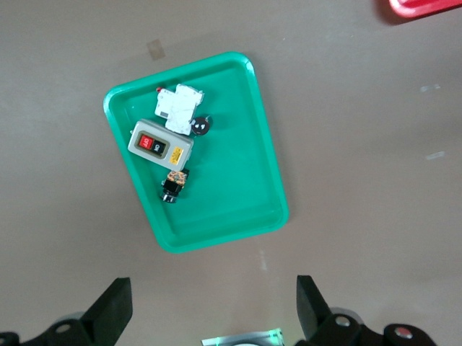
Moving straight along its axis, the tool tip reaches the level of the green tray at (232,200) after 15.3 in.
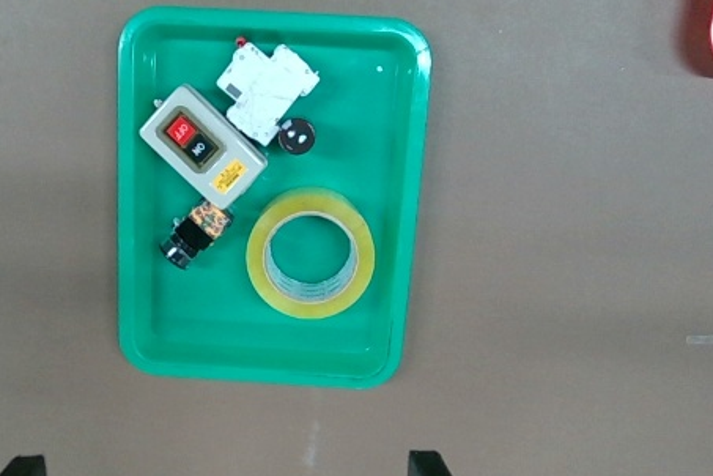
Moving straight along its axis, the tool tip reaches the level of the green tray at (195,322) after 16.9 in.
